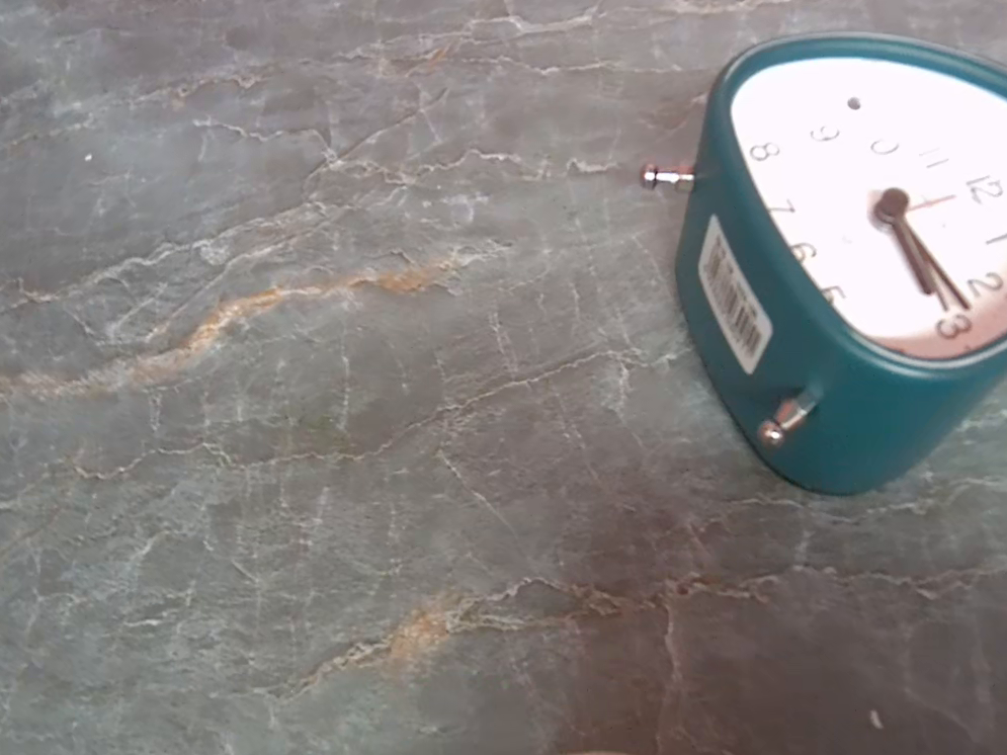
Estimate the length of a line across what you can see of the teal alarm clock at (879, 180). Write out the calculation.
Actual size ≈ 8.6 cm
Edge pixels: (801, 36), (991, 387)
Size in the image = √((991 - 801)² + (387 - 36)²) = 399 px
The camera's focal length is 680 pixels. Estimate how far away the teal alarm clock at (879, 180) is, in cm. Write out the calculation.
Depth = focal length × actual size / size in the image = 680 × 8.6 / 399 = 14.7 cm
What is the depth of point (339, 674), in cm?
16.8
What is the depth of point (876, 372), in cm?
12.2
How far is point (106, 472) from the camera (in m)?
0.195
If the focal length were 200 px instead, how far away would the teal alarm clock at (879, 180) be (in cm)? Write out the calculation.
Depth = focal length × actual size / size in the image = 200 × 8.6 / 399 = 4.3 cm
